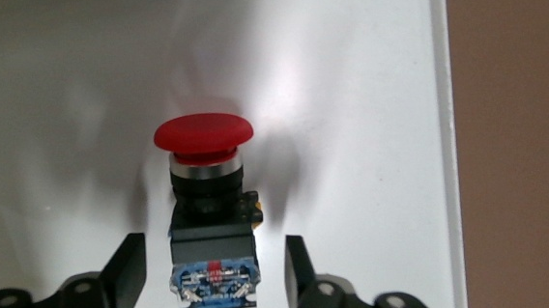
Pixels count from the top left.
How far off are the gripper fingertips from the red cap? Tell me briefly.
Around 6 cm to the red cap.

